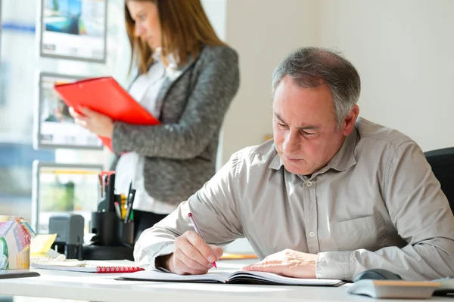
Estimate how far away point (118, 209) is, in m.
2.900
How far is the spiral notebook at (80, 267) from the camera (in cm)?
250.6
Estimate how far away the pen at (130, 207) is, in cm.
289.9
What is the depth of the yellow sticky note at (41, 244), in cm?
278.9
